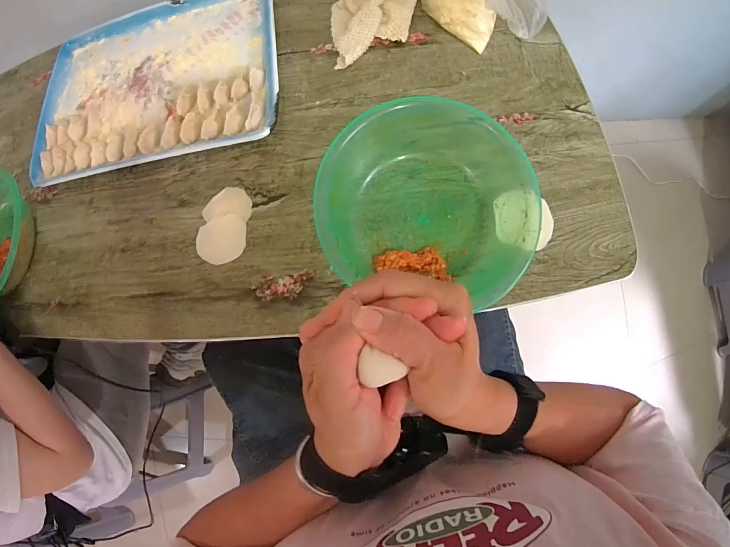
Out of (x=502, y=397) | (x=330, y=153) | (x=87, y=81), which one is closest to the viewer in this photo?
(x=502, y=397)

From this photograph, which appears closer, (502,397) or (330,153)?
(502,397)

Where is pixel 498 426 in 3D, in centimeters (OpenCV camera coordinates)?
(9.2, 10.6, 24.7)

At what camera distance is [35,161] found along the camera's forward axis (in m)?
0.46

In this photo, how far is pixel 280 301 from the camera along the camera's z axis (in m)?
0.45

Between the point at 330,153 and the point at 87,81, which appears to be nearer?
the point at 330,153

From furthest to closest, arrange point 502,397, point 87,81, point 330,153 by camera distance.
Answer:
1. point 87,81
2. point 330,153
3. point 502,397

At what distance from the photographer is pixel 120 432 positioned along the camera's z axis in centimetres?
55.8

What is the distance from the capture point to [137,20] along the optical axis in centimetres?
51.1

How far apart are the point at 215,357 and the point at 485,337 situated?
40.3cm

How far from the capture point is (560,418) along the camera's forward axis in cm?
26.5

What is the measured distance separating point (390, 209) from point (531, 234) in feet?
0.55

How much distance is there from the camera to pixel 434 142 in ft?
1.50

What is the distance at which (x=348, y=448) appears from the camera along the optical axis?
0.719ft

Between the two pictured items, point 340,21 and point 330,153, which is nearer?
point 330,153

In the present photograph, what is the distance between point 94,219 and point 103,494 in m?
0.48

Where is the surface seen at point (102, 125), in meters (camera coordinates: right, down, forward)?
(-0.403, -0.219, 0.484)

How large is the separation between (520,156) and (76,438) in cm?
62.0

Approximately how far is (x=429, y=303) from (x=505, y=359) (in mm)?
407

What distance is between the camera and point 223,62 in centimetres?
49.6

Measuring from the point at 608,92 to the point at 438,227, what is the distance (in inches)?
45.41

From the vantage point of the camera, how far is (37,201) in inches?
18.80

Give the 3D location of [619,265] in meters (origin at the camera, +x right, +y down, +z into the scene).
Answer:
(0.342, 0.003, 0.454)
